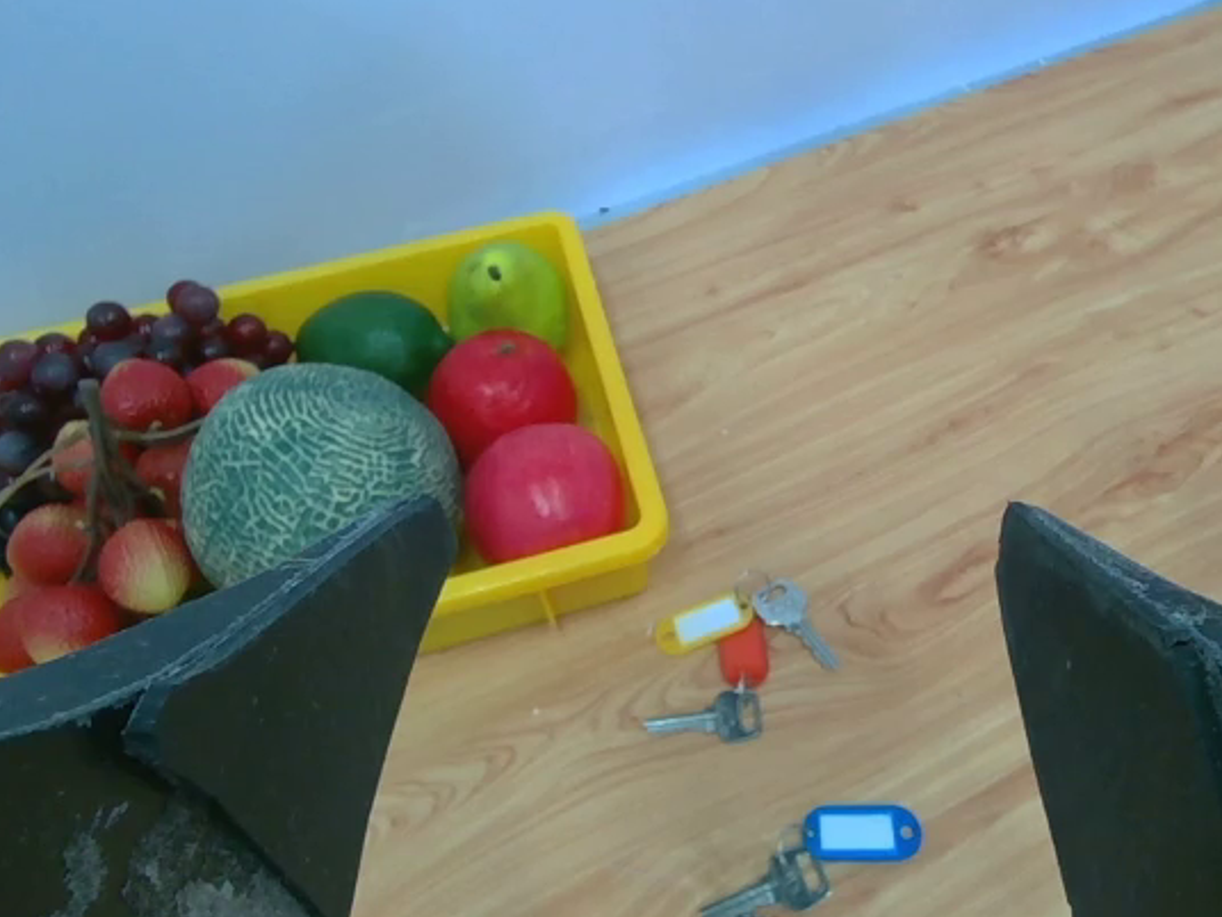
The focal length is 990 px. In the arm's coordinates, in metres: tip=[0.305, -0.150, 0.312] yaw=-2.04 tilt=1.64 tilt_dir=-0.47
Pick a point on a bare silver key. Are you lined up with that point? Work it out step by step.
Bare silver key: at (792, 888)
Going straight down, the gripper lands: below the image
Gap right in the image ≈ 0.007 m
Gap up in the image ≈ 0.039 m
Image right, in the arm's axes = (cos(yaw), sin(yaw)) = (cos(-2.04), sin(-2.04)) = (-0.452, -0.892)
Image up, in the arm's axes = (-sin(yaw), cos(yaw)) = (0.892, -0.452)
Move = gap right * image right + gap up * image up = 0.007 * (-0.452, -0.892) + 0.039 * (0.892, -0.452) = (0.032, -0.024) m
Target = tip + move = (0.305, -0.150) + (0.032, -0.024) = (0.337, -0.174) m
Length of the move = sqrt(0.032^2 + (-0.024)^2) = 0.040 m
Lined up (within 0.02 m)? 0.040 >= 0.02, so no
